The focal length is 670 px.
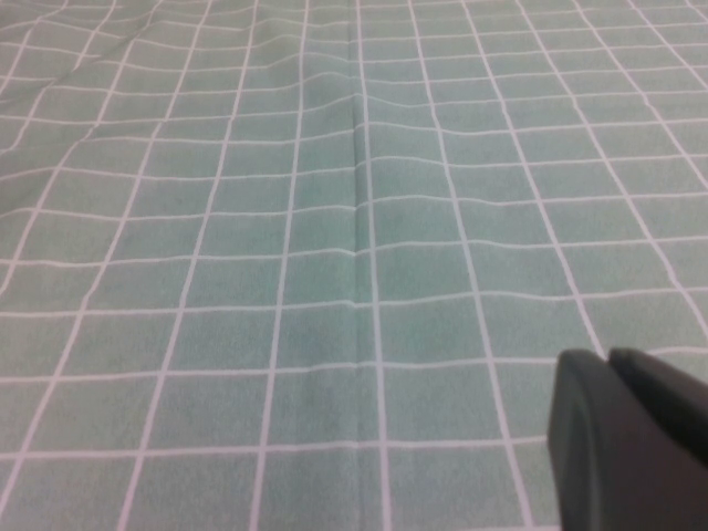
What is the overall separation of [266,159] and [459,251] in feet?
0.480

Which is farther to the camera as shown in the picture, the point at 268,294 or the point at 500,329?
the point at 268,294

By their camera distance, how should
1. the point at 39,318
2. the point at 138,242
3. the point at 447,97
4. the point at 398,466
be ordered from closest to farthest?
1. the point at 398,466
2. the point at 39,318
3. the point at 138,242
4. the point at 447,97

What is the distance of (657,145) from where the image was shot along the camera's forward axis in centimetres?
39.6

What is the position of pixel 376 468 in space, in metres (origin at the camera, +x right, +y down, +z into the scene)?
(0.012, 0.072, 0.245)

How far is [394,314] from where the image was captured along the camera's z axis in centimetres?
30.4

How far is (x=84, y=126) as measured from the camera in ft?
1.497

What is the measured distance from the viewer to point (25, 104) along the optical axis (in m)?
0.480

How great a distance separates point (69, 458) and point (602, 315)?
22.8 centimetres

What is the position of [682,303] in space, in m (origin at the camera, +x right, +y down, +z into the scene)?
(0.148, 0.014, 0.297)

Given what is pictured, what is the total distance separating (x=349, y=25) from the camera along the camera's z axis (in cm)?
55.0

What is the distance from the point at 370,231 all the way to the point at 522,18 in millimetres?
302

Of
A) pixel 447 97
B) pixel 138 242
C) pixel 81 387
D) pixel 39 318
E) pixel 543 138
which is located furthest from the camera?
pixel 447 97

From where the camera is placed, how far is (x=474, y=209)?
35.9cm

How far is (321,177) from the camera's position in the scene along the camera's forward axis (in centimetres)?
39.4

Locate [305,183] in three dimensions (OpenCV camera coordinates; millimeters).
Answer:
(-23, -53, 392)

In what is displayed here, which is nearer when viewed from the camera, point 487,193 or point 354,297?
point 354,297

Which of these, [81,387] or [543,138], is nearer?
[81,387]

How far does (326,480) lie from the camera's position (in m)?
0.243

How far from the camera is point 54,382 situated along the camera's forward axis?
0.292 metres

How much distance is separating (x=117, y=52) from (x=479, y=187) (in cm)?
32.9

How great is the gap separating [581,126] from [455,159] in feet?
0.284

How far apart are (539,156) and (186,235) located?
209 millimetres
